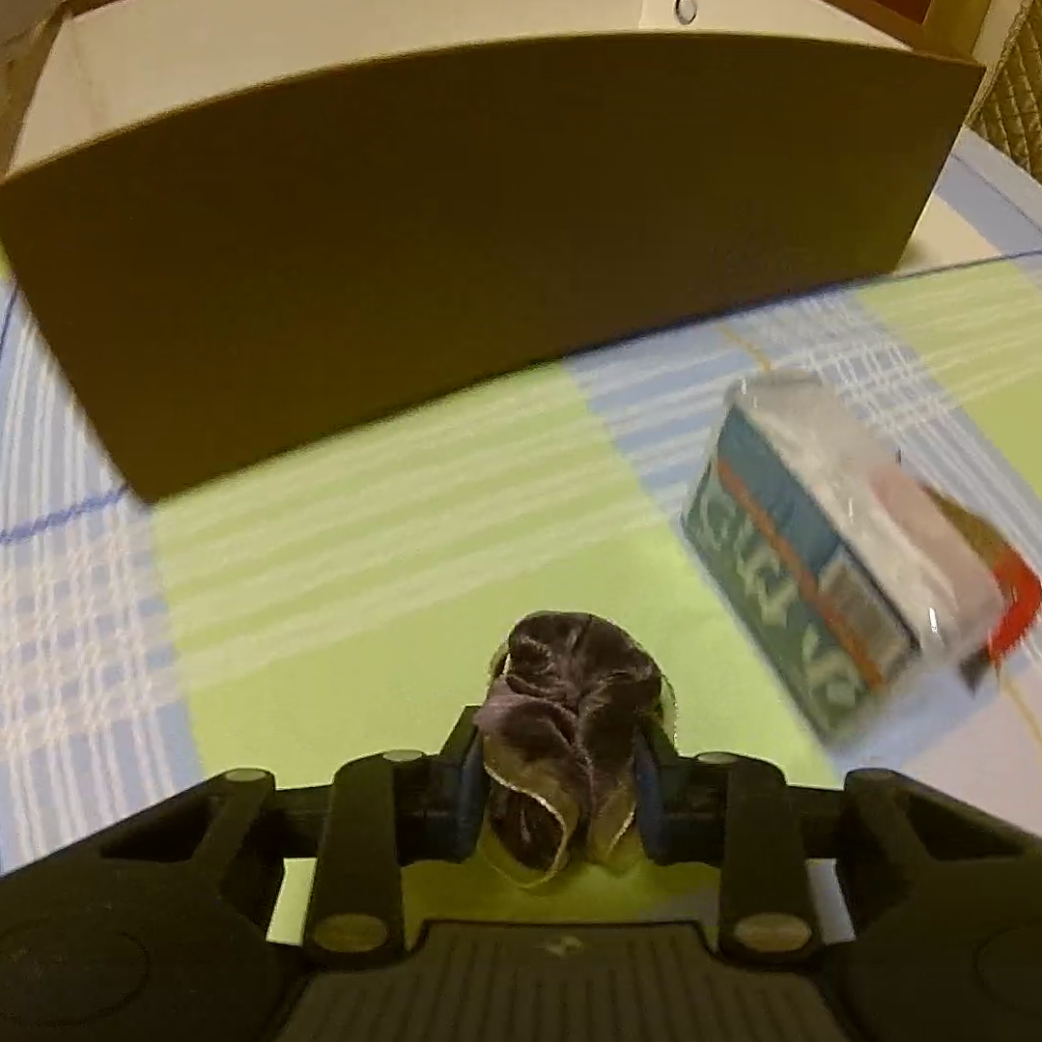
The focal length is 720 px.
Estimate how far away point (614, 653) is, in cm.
15.0
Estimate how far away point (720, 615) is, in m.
0.20
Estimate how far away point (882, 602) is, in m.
0.14
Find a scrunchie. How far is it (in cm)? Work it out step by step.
Location: (573, 711)
Edge pixels: (520, 863), (604, 619)
Apparent size = √((604 − 520)² + (863 − 619)²) = 258 px
Physical size ≈ 5.4 cm
Depth = focal length × physical size ÷ apparent size = 720 × 5.4 ÷ 258 = 15.1 cm
